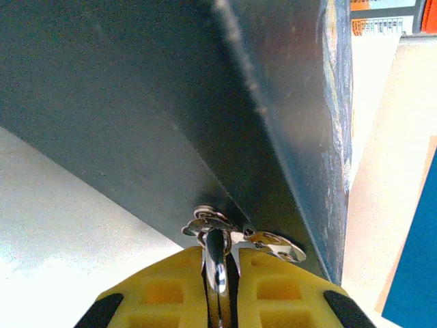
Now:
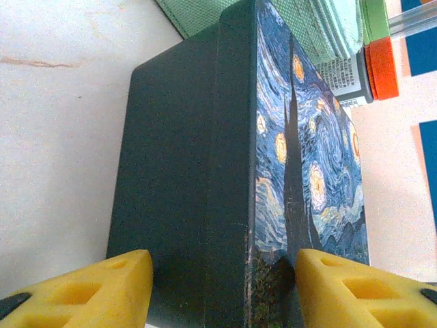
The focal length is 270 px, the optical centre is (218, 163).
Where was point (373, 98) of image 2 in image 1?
[422, 24]
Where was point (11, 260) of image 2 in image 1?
out of view
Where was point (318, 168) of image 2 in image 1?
out of view
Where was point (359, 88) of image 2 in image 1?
[412, 3]
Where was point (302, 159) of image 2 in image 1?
out of view
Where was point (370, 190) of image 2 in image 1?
[363, 181]
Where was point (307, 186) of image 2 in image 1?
out of view
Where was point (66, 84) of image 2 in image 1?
out of view
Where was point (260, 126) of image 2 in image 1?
out of view
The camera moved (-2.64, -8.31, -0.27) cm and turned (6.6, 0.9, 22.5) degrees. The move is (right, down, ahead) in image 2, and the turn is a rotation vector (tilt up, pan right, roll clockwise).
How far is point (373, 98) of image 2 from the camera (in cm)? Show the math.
Same point in image 1: (422, 24)
Lens distortion: small
Corrected for the turn = (422, 24) rotated by (-6.6, -0.9, -22.5) degrees = (345, 1)
Parallax in y = 1 − 98 = -97 px
Pixels from centre = 1 − 163 = -162 px
Depth = (focal length × move down − pixels from centre × move ahead) / parallax = (270 × (-8.31) − (-162) × (-0.27)) / (-97) = (-2243.7 − 43.74) / (-97) = -2287.44 / (-97) = 23.6 cm
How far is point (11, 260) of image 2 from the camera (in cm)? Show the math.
Same point in image 1: out of view, so can't triangulate
Estimated depth ≈ 9.0 cm
